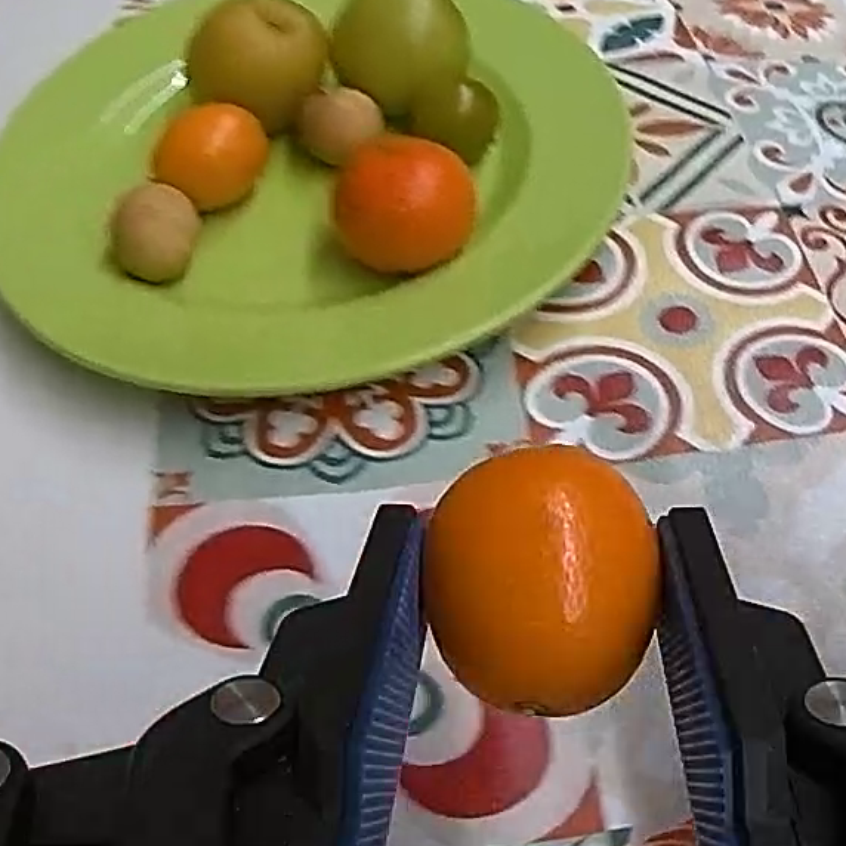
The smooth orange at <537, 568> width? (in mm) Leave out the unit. 28
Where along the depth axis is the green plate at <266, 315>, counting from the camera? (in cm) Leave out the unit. 24.0
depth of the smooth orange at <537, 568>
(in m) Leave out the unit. 0.101
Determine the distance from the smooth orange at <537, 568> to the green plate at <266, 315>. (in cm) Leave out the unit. 16.0
